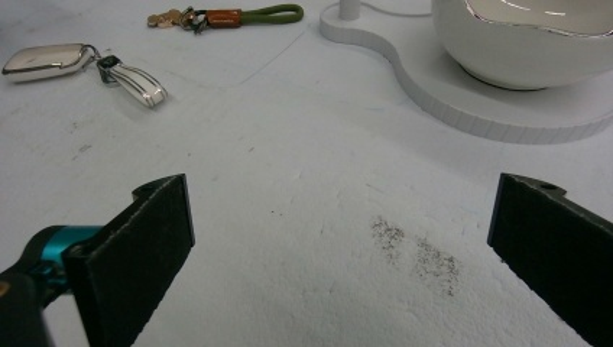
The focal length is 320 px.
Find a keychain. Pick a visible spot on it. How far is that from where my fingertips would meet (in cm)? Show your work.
Where the fingertips would meet: pixel (330, 191), depth ≈ 11.2 cm
Keychain: pixel (194, 19), depth ≈ 33.7 cm
Ahead = object depth - fingertip depth = 33.7 - 11.2 = 22.5 cm
Right of the fingertips ≈ -12.9 cm
Down from the fingertips ≈ -17.2 cm
Distance = √(ahead² + right² + down²) = √(22.5² + (-12.9)² + (-17.2)²) = 31.1 cm
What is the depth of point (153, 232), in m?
0.07
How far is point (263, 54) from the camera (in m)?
0.30
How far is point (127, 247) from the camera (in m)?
0.06
